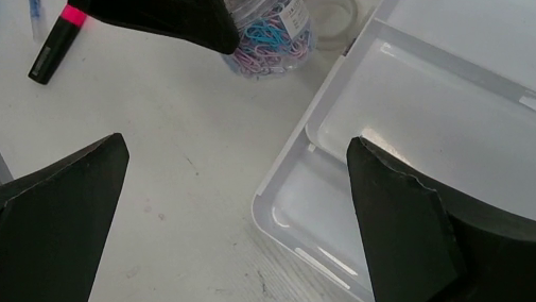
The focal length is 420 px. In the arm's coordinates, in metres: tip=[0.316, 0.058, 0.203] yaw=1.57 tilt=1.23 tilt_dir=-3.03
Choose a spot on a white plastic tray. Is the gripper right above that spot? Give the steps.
White plastic tray: pixel (464, 78)
Spot straight below the gripper: (319, 197)
Error right in the image ≈ 0.112 m
Error up in the image ≈ 0.082 m
Image right, in the arm's axes = (cos(yaw), sin(yaw)) = (cos(1.57), sin(1.57)) = (0.001, 1.000)
Image up, in the arm's axes = (-sin(yaw), cos(yaw)) = (-1.000, 0.001)
Move = error right × image right + error up × image up = 0.112 × (0.001, 1.000) + 0.082 × (-1.000, 0.001) = (-0.082, 0.112) m
Target = tip + move = (0.316, 0.058) + (-0.082, 0.112) = (0.234, 0.170) m
Distance to move = √((-0.082)² + 0.112²) = 0.139 m
Lined up (within 0.02 m)? 0.139 ≥ 0.02, so no
